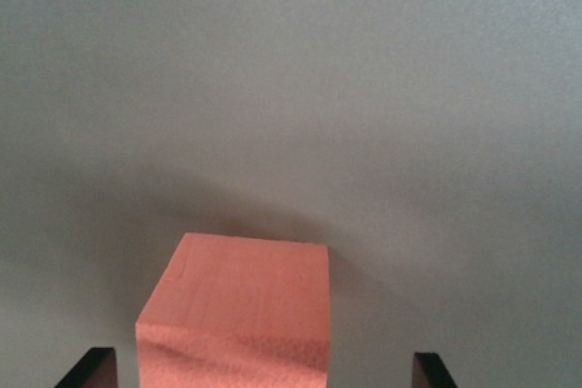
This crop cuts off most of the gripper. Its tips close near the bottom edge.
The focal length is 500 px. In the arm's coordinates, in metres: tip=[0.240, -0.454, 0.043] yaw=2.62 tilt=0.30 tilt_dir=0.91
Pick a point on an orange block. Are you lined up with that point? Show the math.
Orange block: pixel (235, 354)
Spot straight below the gripper: (265, 377)
Gap right in the image: about -0.006 m
Gap up in the image: about 0.022 m
Image right, in the arm's axes = (cos(yaw), sin(yaw)) = (cos(2.62), sin(2.62)) = (-0.867, 0.498)
Image up, in the arm's axes = (-sin(yaw), cos(yaw)) = (-0.498, -0.867)
Move = gap right * image right + gap up * image up = -0.006 * (-0.867, 0.498) + 0.022 * (-0.498, -0.867) = (-0.006, -0.022) m
Target = tip + move = (0.240, -0.454) + (-0.006, -0.022) = (0.234, -0.476) m
Length of the move = sqrt((-0.006)^2 + (-0.022)^2) = 0.023 m
Lined up (within 0.02 m)? 0.023 >= 0.02, so no
